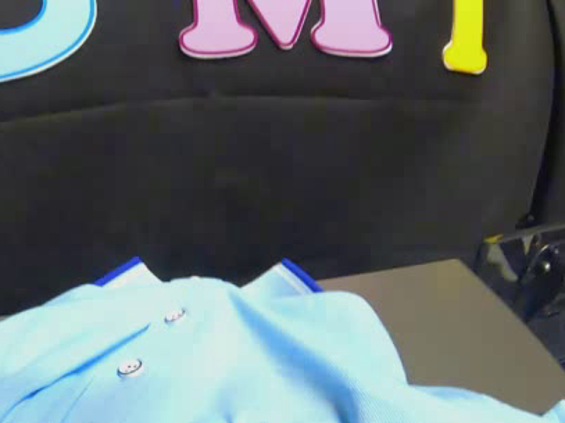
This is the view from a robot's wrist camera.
- Is the dark grey tabletop near <444, 311> nearer than 10 centimetres to the camera or not? Answer yes or no.
- no
- Is point <361, 104> nearer than 30 centimetres to the camera or not? Answer yes or no.
- no
- Is point <350, 6> nearer than 30 centimetres to the camera or not? Answer yes or no.
- no
